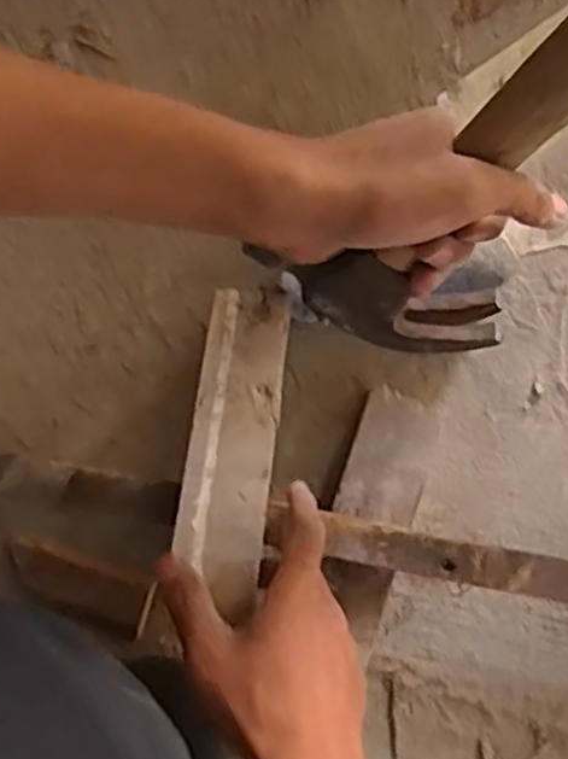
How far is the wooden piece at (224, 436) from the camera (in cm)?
50.1
